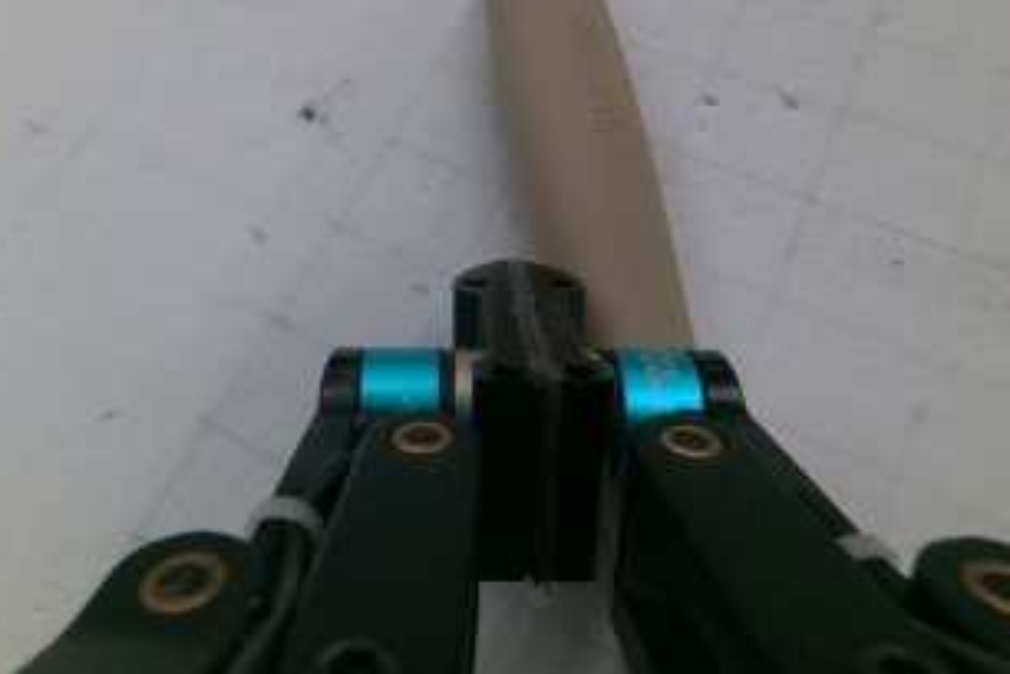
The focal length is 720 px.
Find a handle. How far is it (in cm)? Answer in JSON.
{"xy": [595, 209], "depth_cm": 9.4}
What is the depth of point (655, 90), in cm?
13.3
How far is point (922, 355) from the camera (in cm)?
10.8
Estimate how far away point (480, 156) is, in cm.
13.1
